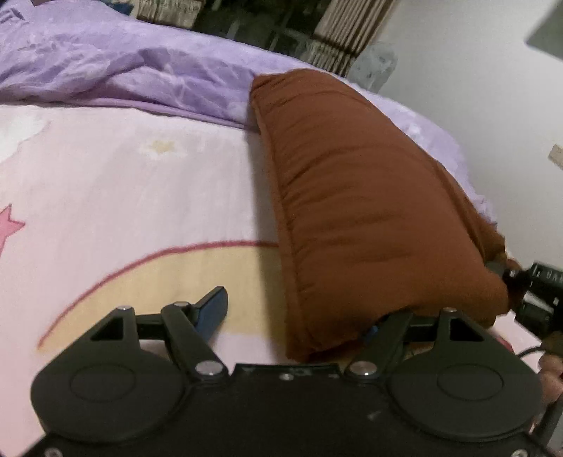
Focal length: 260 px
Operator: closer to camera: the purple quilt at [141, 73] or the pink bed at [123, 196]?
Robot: the pink bed
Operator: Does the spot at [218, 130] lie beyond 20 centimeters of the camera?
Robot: yes
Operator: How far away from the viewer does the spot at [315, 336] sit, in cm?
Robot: 11.8 centimeters
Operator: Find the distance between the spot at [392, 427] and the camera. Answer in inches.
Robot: 1.5 inches
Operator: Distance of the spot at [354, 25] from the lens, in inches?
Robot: 70.3 inches
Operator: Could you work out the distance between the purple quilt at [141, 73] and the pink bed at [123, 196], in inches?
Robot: 9.7 inches
